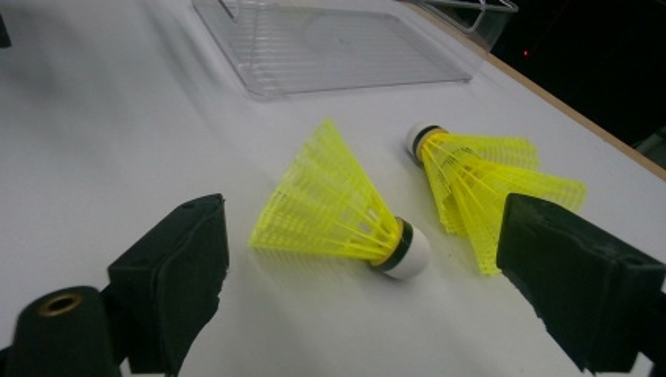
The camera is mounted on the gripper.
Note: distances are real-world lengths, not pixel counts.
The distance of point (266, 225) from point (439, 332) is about 9.5 centimeters.
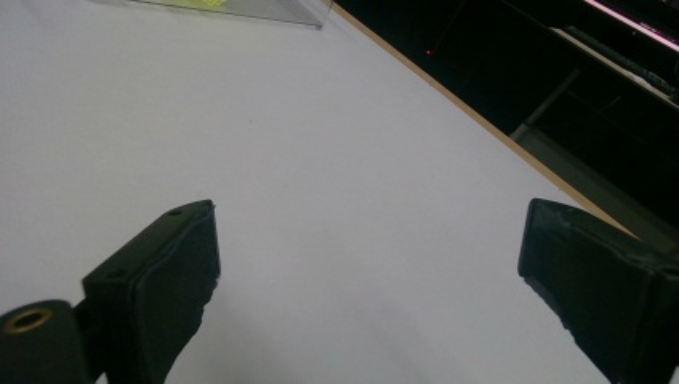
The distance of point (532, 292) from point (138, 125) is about 27.1 centimeters.
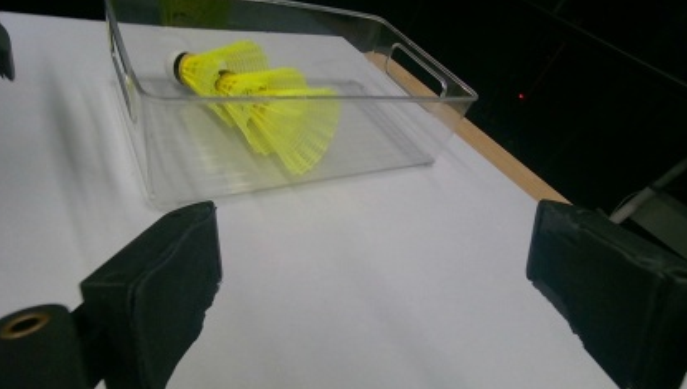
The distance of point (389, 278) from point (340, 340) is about 5.7 centimeters.
